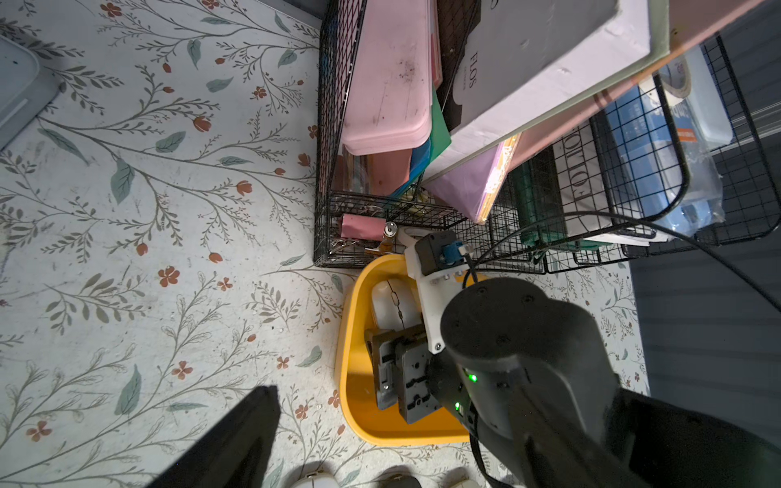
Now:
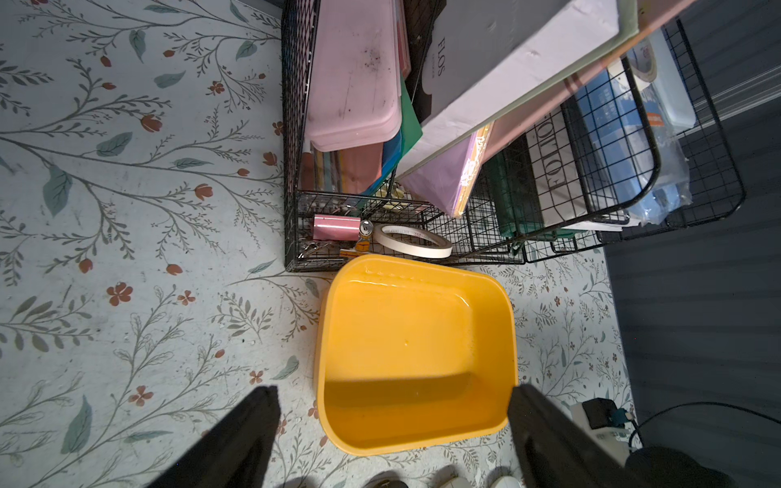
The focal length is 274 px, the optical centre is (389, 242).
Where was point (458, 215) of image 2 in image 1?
[481, 221]
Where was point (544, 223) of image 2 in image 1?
[568, 233]
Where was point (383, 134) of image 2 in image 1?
[413, 141]
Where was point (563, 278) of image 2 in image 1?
[585, 291]
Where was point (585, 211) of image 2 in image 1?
[609, 223]
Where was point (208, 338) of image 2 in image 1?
[242, 322]
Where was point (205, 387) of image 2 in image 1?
[237, 367]
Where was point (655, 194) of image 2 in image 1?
[684, 209]
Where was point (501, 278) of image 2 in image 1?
hidden
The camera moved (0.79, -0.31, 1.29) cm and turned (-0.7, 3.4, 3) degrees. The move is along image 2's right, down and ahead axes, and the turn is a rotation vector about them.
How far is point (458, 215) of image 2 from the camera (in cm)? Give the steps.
Match in image 1: (481, 221)
Lens distortion: small
Corrected for the turn = (481, 221) rotated by (0.7, -3.4, -3) degrees = (462, 214)
Shift in x = 462 − 458 = 4 px, too small to triangulate
Depth ≈ 26.4 cm
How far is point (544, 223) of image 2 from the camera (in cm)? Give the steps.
Match in image 1: (568, 233)
Lens distortion: small
Corrected for the turn = (568, 233) rotated by (0.7, -3.4, -3) degrees = (545, 221)
Shift in y = 221 − 223 = -2 px, too small to triangulate
Depth ≈ 25.7 cm
